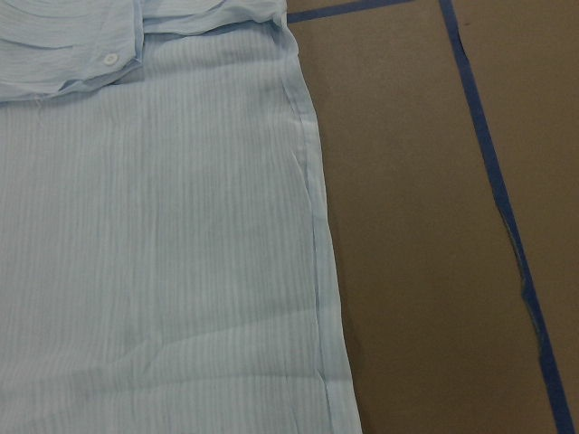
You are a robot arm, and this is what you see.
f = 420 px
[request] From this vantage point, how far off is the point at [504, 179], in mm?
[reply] 298mm
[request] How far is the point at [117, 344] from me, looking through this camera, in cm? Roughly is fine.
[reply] 29cm
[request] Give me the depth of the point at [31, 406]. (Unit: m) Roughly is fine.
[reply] 0.28m
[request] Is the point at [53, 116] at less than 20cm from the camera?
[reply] no
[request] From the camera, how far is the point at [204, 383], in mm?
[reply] 278mm
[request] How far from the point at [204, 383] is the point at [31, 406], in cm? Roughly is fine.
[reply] 12cm
